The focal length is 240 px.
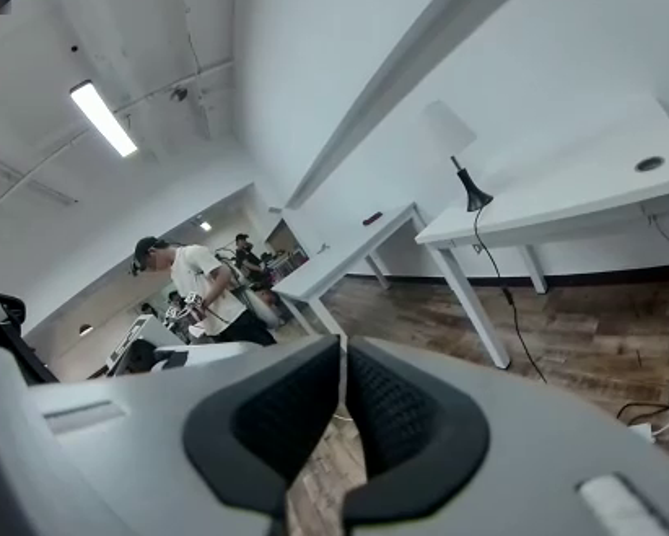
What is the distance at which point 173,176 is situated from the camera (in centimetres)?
311.3

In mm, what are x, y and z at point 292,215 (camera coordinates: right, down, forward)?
(-654, -783, 3648)

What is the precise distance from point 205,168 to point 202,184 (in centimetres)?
25.9

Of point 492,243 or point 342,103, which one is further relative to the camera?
point 342,103

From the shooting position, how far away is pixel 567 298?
92.3cm

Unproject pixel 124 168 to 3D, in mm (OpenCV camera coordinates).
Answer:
(-3160, -1316, 2812)

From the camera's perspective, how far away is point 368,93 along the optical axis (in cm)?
114.5

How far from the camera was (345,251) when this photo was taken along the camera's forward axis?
60.50 inches

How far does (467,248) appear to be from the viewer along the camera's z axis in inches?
55.33

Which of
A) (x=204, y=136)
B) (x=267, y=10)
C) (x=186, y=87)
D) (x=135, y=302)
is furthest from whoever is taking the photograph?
(x=135, y=302)

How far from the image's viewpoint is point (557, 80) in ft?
1.629

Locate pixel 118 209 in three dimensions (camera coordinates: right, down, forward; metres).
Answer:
(-3.191, -0.708, 2.873)

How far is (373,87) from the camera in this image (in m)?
1.091

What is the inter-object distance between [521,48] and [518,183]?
1.743ft

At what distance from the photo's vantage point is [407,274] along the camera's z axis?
2.224 metres

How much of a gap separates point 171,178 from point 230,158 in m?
0.937

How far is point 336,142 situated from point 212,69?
5.589 ft

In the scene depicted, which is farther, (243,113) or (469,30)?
(243,113)

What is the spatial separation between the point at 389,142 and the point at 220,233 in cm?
385.5

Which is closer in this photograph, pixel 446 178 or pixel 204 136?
pixel 446 178

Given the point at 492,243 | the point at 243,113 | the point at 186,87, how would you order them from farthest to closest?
the point at 243,113, the point at 186,87, the point at 492,243

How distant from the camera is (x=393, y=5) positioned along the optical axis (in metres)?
0.617

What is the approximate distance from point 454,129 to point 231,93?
122.31 inches
